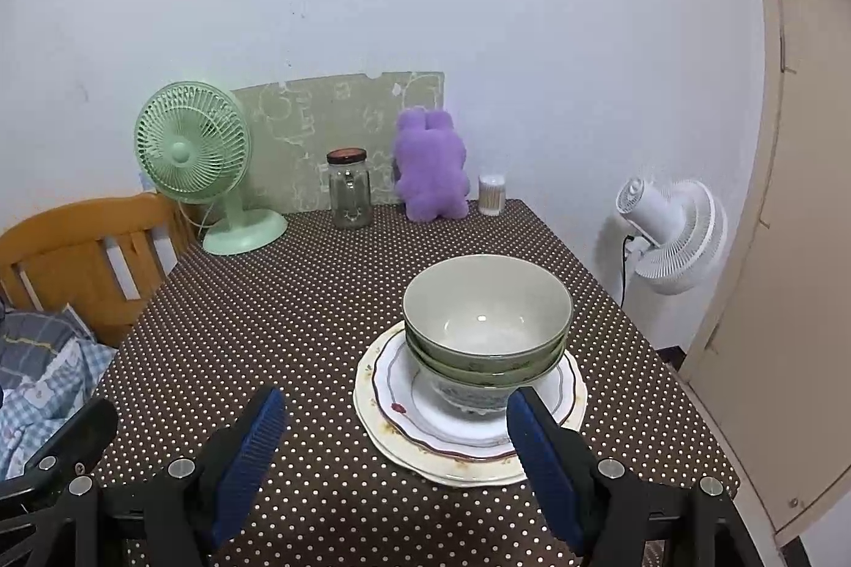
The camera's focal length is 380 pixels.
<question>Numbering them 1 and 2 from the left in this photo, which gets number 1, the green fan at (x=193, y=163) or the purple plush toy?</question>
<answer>The green fan.</answer>
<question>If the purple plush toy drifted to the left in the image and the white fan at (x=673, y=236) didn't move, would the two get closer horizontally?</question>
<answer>No.</answer>
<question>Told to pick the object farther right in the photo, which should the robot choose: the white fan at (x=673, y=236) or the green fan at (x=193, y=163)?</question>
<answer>The white fan.</answer>
